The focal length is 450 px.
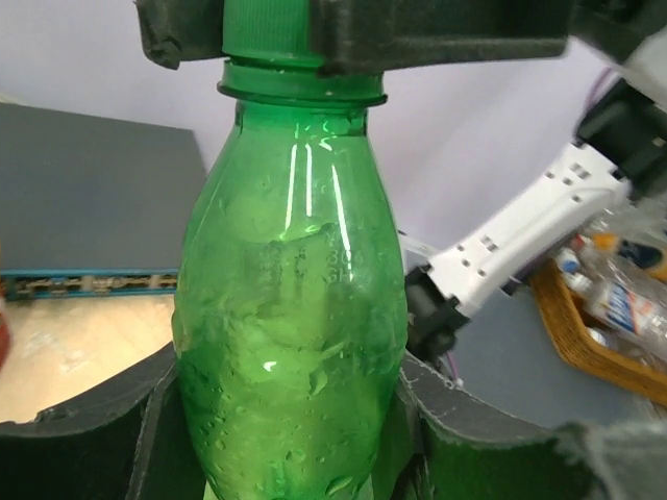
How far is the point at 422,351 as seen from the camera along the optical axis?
47.6 centimetres

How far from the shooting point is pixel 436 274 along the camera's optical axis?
1.551ft

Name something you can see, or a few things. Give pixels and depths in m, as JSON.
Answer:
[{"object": "green bottle", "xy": [290, 302], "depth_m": 0.080}]

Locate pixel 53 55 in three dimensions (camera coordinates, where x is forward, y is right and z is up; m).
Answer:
(0.643, -0.414, 0.287)

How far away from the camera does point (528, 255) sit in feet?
1.470

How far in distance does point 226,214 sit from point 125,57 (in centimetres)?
68.5

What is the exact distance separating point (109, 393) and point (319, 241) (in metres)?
0.049

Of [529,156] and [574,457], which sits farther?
[529,156]

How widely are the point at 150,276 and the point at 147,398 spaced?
1.417 ft

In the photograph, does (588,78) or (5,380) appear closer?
(5,380)

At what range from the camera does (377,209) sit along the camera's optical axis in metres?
0.087

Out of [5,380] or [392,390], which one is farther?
[5,380]

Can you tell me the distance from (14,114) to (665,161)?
2.323 feet

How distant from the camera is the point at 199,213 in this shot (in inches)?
3.40

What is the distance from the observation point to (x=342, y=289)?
0.268 feet

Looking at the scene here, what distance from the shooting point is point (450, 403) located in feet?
0.265

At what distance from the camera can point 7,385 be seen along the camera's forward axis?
1.222 feet

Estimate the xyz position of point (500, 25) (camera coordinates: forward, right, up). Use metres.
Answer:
(0.090, 0.033, 0.044)
